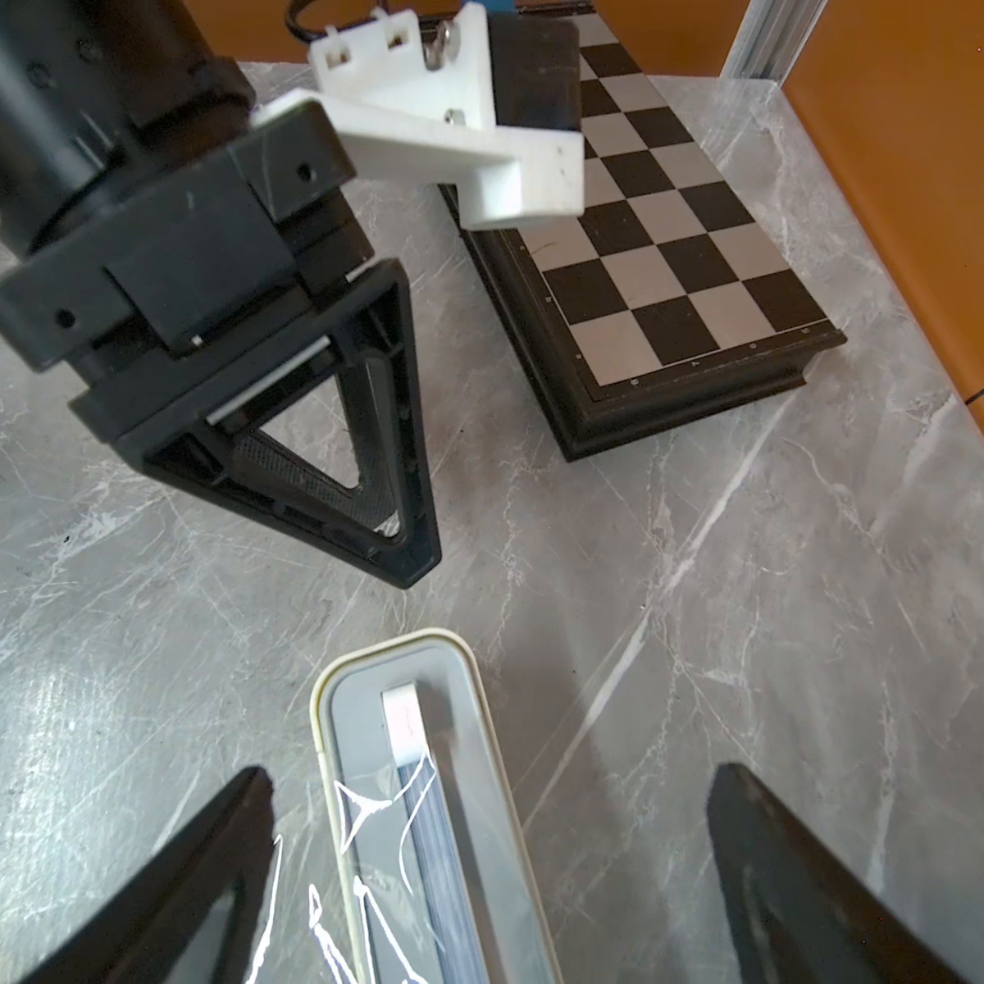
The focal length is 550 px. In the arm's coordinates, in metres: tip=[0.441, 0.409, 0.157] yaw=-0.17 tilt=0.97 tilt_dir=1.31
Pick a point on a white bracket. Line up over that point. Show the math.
White bracket: at (430, 128)
Spot straight below the gripper: (460, 797)
Gap right in the image ≈ -0.021 m
Gap up in the image ≈ 0.135 m
Image right, in the arm's axes = (cos(yaw), sin(yaw)) = (cos(-0.17), sin(-0.17)) = (0.986, -0.169)
Image up, in the arm's axes = (-sin(yaw), cos(yaw)) = (0.169, 0.986)
Move = gap right × image right + gap up × image up = -0.021 × (0.986, -0.169) + 0.135 × (0.169, 0.986) = (0.002, 0.137) m
New position = tip + move = (0.441, 0.409) + (0.002, 0.137) = (0.443, 0.546) m
Length of the move = √(0.002² + 0.137²) = 0.137 m
Lined up before the move (within 0.02 m)? 0.137 ≥ 0.02, so no
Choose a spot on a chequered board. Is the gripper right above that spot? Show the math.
Chequered board: at (670, 281)
Spot straight below the gripper: (460, 797)
Gap right in the image ≈ 0.109 m
Gap up in the image ≈ 0.236 m
Image right, in the arm's axes = (cos(yaw), sin(yaw)) = (cos(-0.17), sin(-0.17)) = (0.986, -0.169)
Image up, in the arm's axes = (-sin(yaw), cos(yaw)) = (0.169, 0.986)
Move = gap right × image right + gap up × image up = 0.109 × (0.986, -0.169) + 0.236 × (0.169, 0.986) = (0.147, 0.214) m
New position = tip + move = (0.441, 0.409) + (0.147, 0.214) = (0.588, 0.623) m
Length of the move = √(0.147² + 0.214²) = 0.260 m
Lined up (within 0.02 m)? 0.260 ≥ 0.02, so no
